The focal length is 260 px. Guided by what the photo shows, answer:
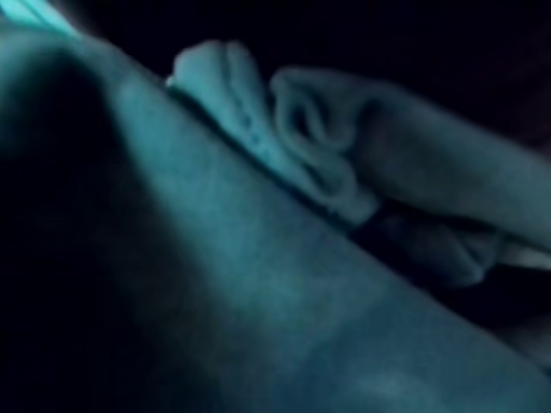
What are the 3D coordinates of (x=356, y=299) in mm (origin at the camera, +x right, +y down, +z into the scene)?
(17, 19, 59)

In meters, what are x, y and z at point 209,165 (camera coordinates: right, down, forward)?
(-0.018, -0.012, 0.064)

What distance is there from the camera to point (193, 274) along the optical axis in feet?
0.206

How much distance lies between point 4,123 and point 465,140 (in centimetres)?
12.2

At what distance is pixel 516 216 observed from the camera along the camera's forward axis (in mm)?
70

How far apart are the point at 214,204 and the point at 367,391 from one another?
2.06 inches

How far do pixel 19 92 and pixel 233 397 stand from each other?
0.305 feet

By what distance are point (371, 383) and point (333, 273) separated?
0.075 ft

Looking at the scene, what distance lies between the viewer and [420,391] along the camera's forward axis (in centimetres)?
5.2

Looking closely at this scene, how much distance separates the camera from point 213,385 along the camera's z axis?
0.053 m

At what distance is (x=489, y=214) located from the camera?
0.070m

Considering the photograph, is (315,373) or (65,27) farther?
(65,27)

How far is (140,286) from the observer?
6.3 cm

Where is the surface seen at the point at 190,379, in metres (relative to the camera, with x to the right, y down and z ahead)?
(-0.019, 0.034, 0.053)

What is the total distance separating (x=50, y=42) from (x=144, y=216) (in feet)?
0.171

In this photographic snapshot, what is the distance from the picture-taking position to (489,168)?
69 millimetres

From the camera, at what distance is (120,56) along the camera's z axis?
0.235 ft

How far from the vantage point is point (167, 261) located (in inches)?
2.53
